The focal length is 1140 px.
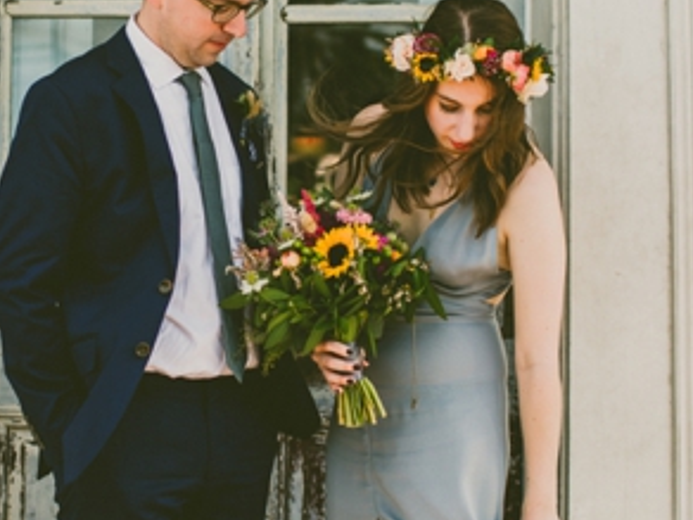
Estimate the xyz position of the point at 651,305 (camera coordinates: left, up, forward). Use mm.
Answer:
(-759, -111, 2944)

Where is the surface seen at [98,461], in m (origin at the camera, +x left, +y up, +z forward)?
(0.52, -0.43, 2.39)

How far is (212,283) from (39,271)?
1.26ft

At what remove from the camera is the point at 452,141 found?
8.22ft

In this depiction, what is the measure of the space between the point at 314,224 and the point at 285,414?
51 centimetres

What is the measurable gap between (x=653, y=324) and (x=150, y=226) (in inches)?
51.8

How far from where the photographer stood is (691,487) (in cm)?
294

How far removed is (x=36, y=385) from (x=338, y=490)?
774mm

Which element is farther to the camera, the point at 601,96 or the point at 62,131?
the point at 601,96

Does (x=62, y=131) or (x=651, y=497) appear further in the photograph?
(x=651, y=497)

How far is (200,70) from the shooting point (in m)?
2.55

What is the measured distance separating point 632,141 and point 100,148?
4.46ft

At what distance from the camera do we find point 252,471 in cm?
253

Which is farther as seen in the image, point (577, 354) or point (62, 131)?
point (577, 354)

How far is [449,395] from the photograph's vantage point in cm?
257

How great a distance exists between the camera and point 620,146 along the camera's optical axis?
294 cm

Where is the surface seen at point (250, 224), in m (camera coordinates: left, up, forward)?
(0.22, 0.08, 2.58)

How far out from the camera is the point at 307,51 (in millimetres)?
3290

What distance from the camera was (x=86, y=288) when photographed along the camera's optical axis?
7.91ft

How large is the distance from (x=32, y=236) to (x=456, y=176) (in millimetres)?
935

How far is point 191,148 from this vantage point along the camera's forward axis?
2505mm
